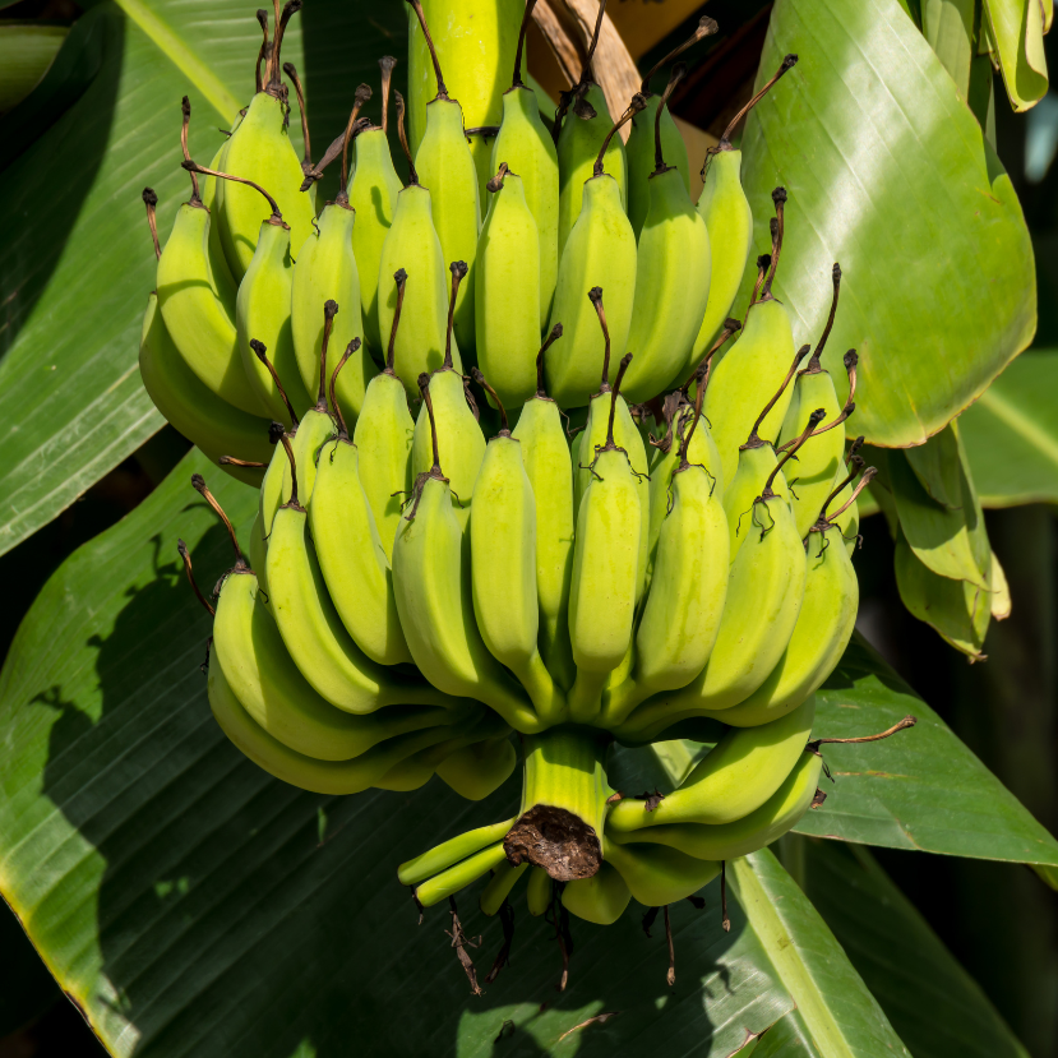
Input: If you stretched a string from the point at x=613, y=438 straight to the banana stem at x=562, y=803, how long would it be in inches?
Output: I'd say 6.2 inches.
Input: How far back from the lens is the curved banana at x=551, y=518 in inches?
Output: Depth: 26.2 inches.
Input: How much farther into the scene does the point at x=181, y=391 lie than the banana stem at x=562, y=803 in inches?
Output: About 4.7 inches further away.
Input: Say the depth of the yellow-green banana at x=447, y=599. I need it in inches.
Output: I'd estimate 25.2 inches.
Input: what depth is the green banana at x=605, y=568 at
I need it in inches.
Output: It's 24.7 inches away.
